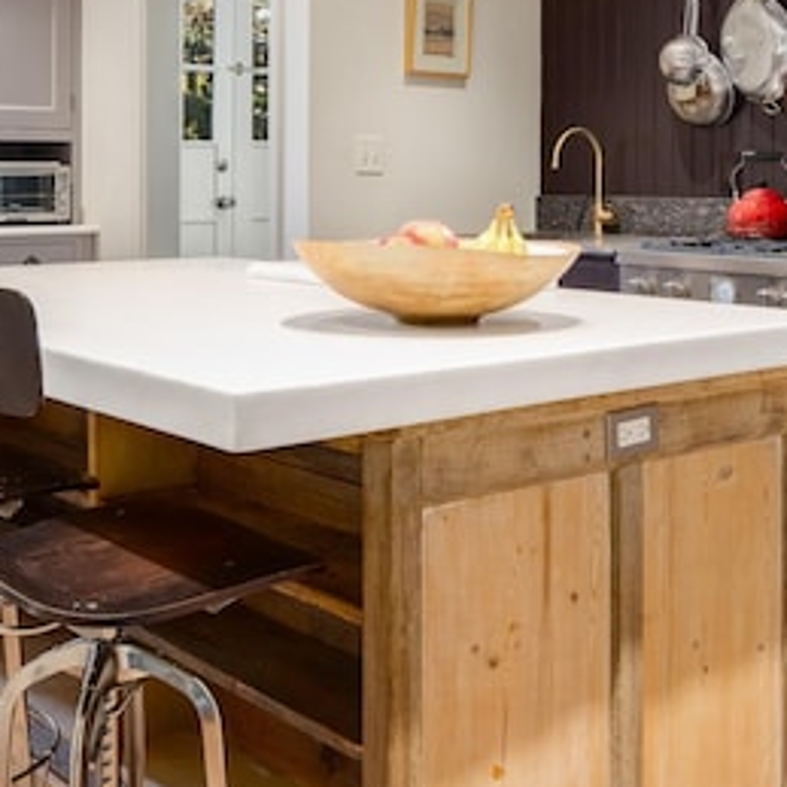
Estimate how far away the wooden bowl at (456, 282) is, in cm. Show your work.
Edge pixels: (299, 258), (573, 265)
True size ~ 36.1 cm
Size in the image = sqrt((573 - 299)**2 + (265 - 258)**2) = 274 px
Focal length ~ 1380 px
Depth = focal length * true size / size in the image = 1380 * 36.1 / 274 = 181.8 cm
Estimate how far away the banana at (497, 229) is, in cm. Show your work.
Edge pixels: (468, 243), (527, 243)
True size ~ 8.1 cm
Size in the image = 527 - 468 = 59 px
Depth = focal length * true size / size in the image = 1380 * 8.1 / 59 = 189.5 cm
